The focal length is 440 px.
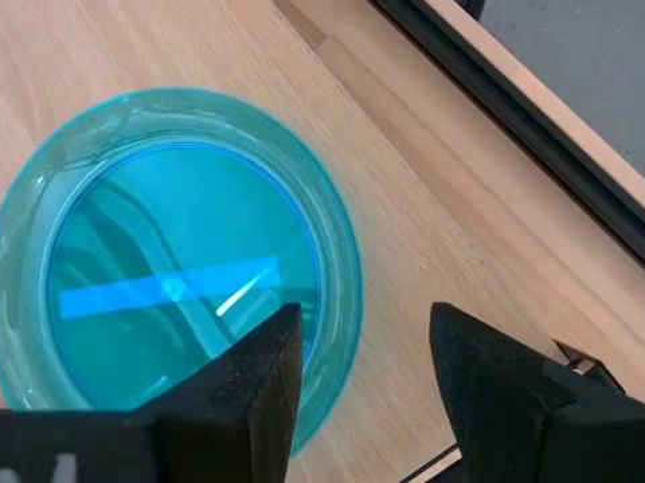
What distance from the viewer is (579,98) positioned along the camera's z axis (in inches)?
42.07

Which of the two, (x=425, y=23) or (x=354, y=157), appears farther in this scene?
(x=425, y=23)

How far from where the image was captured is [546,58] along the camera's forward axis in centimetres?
108.6

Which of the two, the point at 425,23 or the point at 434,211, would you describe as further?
the point at 425,23

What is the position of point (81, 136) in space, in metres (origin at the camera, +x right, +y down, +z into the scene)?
(-0.097, -0.042, 0.176)

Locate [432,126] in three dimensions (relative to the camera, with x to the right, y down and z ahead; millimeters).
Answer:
(79, -82, 312)

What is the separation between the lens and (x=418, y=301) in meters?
0.163

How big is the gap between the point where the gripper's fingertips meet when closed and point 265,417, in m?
0.047

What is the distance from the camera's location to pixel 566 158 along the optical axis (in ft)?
0.923

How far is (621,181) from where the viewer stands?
276 mm

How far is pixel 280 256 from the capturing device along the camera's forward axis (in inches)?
6.74

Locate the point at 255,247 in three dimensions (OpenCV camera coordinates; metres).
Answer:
(-0.026, 0.002, 0.174)

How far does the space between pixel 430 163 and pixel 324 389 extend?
0.201m

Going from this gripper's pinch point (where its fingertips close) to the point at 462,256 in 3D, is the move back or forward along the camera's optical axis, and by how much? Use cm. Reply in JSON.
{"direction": "forward", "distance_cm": 5.3}

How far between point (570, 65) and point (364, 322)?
1.190 metres

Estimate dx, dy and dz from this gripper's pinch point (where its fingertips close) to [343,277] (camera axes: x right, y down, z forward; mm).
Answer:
(-4, -6, 55)

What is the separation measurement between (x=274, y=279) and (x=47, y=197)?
0.336 ft

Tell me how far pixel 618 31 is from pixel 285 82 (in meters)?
1.245

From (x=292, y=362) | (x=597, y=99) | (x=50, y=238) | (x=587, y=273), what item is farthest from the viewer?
(x=597, y=99)

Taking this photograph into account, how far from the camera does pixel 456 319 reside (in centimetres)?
9.5

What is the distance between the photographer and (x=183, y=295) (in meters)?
0.178

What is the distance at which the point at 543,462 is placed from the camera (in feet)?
0.203

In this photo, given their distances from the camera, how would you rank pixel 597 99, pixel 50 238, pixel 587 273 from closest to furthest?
pixel 50 238 → pixel 587 273 → pixel 597 99

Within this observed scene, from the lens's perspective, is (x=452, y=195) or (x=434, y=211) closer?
(x=434, y=211)

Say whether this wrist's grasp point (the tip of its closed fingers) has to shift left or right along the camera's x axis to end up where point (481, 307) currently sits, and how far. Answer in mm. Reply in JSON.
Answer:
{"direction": "right", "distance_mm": 47}

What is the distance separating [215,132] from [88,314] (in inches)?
3.70

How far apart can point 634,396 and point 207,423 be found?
32.8 cm
